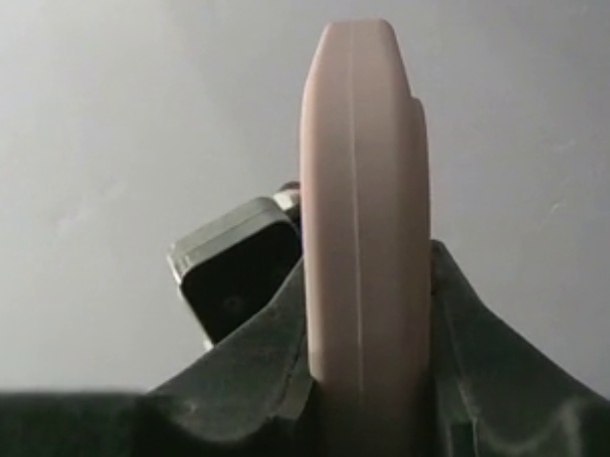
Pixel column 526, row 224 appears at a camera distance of 30.5 in.
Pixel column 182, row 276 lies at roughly 10.1 in from the camera.
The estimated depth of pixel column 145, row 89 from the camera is 33.0 in.
